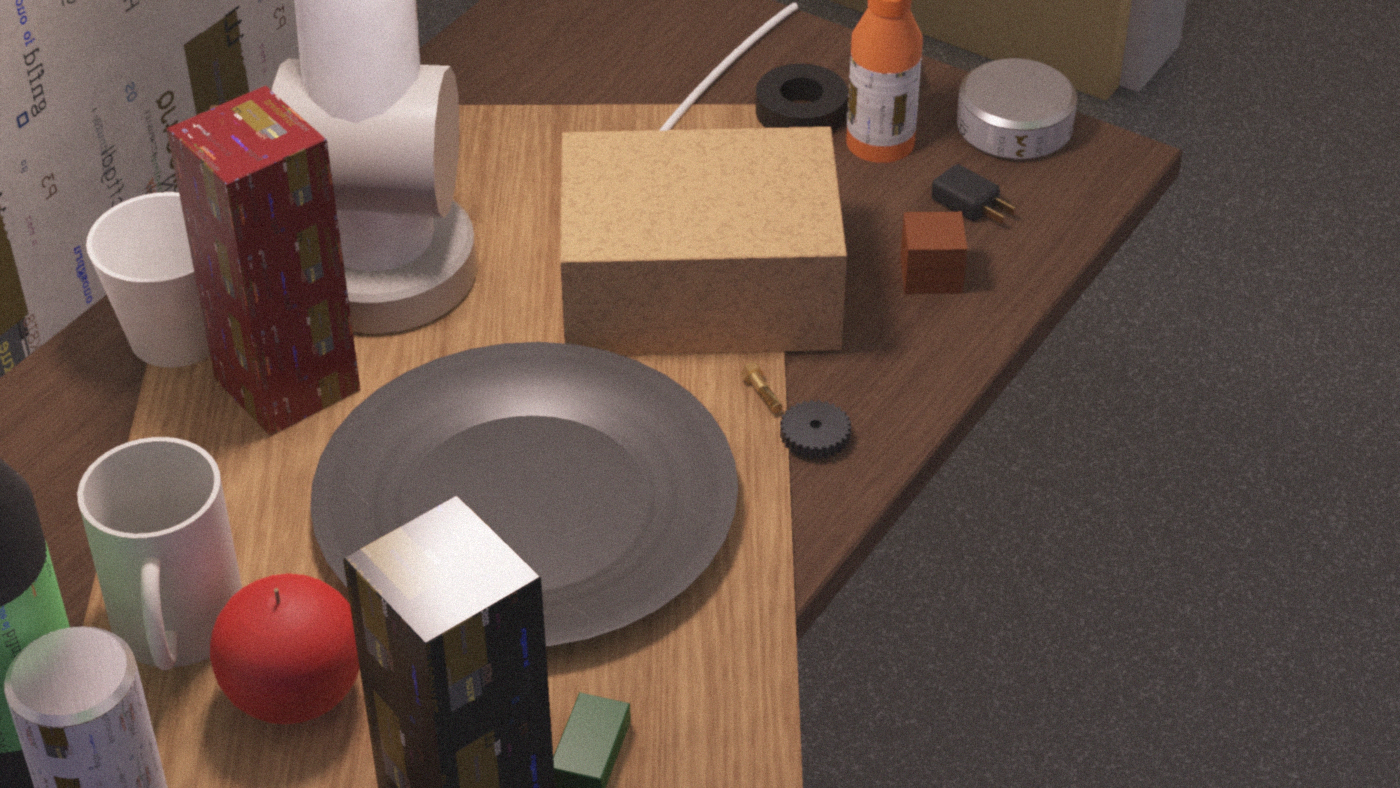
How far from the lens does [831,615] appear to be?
2.255 metres

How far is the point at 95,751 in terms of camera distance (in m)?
1.206

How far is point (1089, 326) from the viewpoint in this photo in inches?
100.56

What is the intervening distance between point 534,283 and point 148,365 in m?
0.262

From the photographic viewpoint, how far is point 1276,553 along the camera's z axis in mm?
2313

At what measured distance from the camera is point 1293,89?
286.6cm

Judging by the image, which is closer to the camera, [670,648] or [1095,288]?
[670,648]

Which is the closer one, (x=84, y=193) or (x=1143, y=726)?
(x=84, y=193)

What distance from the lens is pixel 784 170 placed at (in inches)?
61.82

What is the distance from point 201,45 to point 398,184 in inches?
19.59

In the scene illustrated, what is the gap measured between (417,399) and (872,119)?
0.404 meters

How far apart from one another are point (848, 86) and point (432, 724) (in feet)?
2.529

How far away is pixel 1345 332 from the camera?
2547 mm

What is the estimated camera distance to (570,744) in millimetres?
1305

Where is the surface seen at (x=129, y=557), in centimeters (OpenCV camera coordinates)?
(-31.4, 9.0, 130.4)

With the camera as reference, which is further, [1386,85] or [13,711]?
[1386,85]

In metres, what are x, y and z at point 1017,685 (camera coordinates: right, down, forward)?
(0.294, 0.270, 2.193)

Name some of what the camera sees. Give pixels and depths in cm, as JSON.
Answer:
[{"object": "plate", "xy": [541, 473], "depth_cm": 147.6}, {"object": "block", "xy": [591, 742], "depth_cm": 130.6}]
